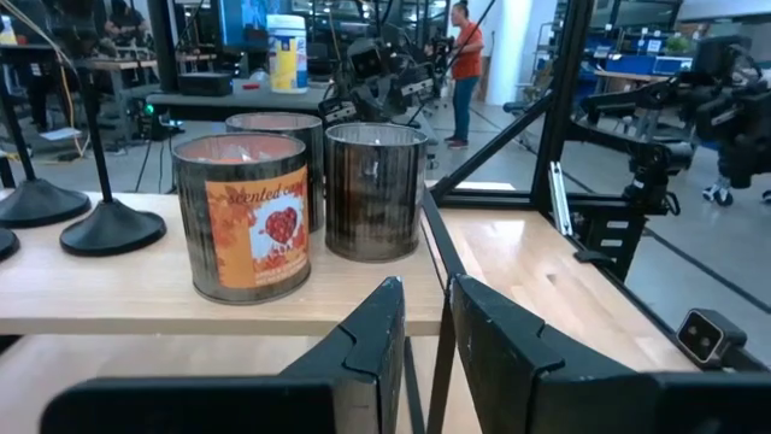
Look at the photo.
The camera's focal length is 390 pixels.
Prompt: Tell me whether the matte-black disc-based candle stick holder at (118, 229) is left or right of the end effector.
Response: Left.

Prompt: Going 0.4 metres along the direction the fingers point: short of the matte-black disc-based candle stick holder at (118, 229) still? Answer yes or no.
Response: No.

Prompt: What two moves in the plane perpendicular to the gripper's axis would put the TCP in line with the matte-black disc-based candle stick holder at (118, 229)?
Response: 0.211 metres left and 0.049 metres down.

